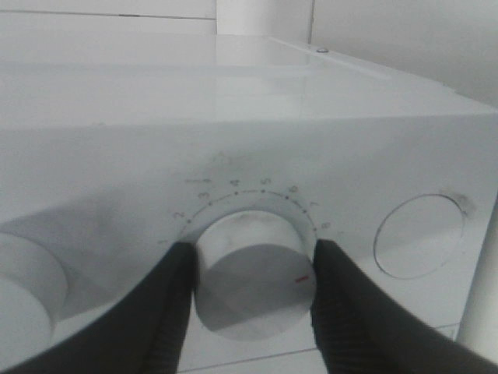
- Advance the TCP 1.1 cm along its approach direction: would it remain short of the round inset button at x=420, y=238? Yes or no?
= Yes
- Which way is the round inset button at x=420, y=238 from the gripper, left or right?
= right
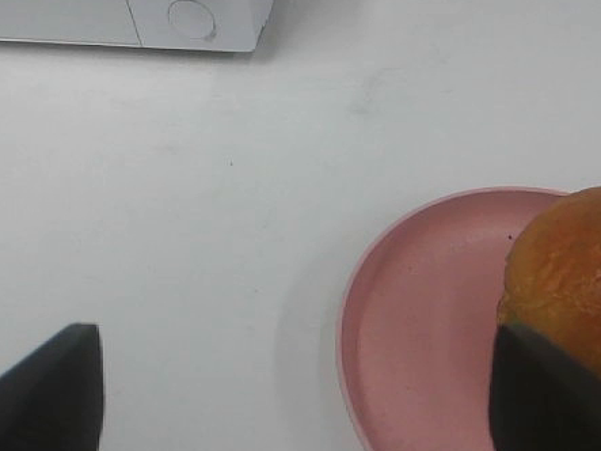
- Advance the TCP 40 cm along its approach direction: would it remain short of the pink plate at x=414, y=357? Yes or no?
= No
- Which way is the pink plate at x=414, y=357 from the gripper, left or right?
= right
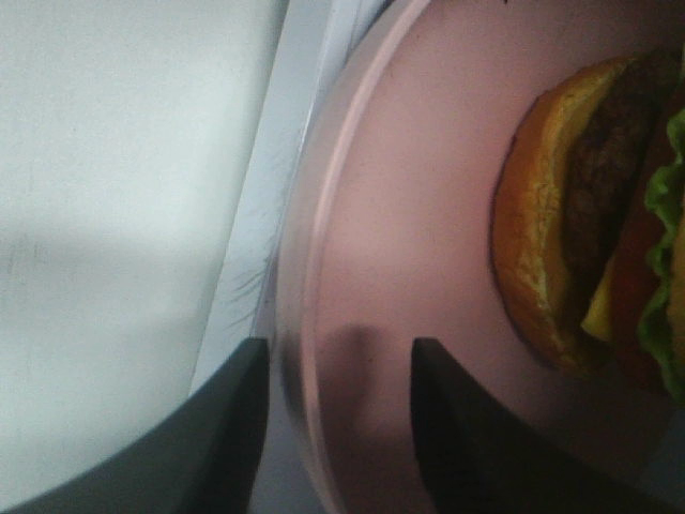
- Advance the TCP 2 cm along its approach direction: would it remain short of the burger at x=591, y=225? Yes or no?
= Yes
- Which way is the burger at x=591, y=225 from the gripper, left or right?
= right
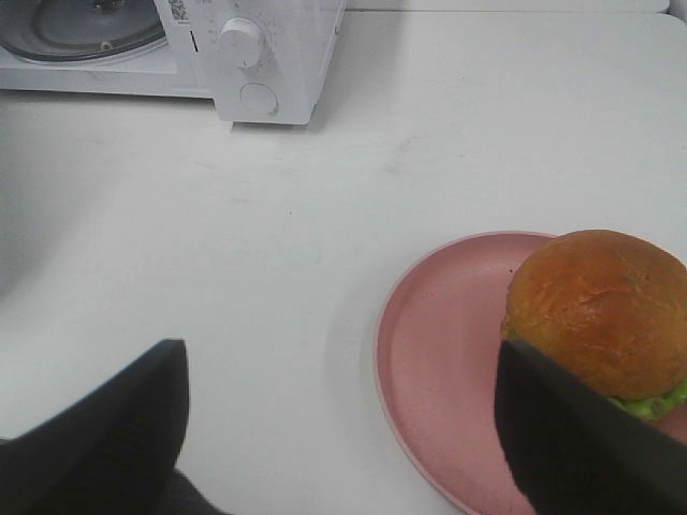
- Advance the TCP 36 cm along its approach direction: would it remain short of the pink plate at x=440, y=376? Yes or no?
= No
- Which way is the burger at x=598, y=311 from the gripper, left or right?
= right
